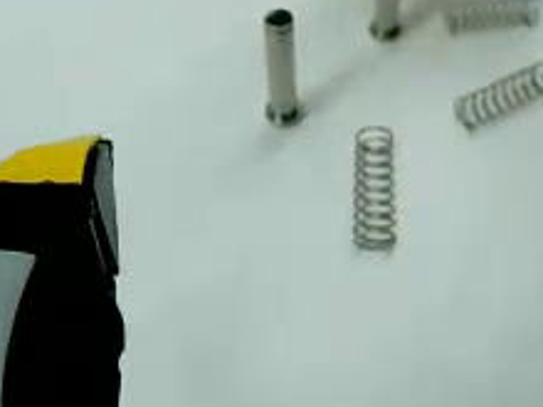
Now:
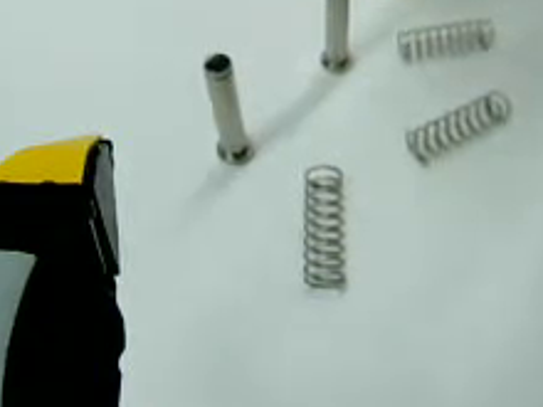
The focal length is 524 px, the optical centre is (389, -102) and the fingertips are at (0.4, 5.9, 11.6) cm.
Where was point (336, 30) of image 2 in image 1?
out of view
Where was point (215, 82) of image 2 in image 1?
[274, 37]
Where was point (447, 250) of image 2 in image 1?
[493, 214]
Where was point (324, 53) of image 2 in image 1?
[373, 21]
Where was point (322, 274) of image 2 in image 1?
[371, 235]
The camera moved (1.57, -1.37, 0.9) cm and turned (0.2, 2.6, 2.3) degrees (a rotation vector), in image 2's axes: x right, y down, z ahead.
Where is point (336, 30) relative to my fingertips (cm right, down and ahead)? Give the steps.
In image 1: out of view, so can't triangulate
Estimated depth: about 25.5 cm
Right of the camera: about -2.6 cm
Down from the camera: about 6.6 cm
Offset = (right, down, depth) - fingertips = (-2.6, 6.6, 25.5) - (0.4, 5.9, 11.6) = (-3.0, 0.7, 13.9) cm
Between the fingers? no
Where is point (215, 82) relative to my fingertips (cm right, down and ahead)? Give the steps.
In image 1: (274, 37)
Lens distortion: too large to triangulate
Estimated depth: about 18.2 cm
Right of the camera: about -6.6 cm
Down from the camera: about 7.0 cm
Offset = (right, down, depth) - fingertips = (-6.6, 7.0, 18.2) - (0.4, 5.9, 11.6) = (-7.0, 1.1, 6.6) cm
Between the fingers? no
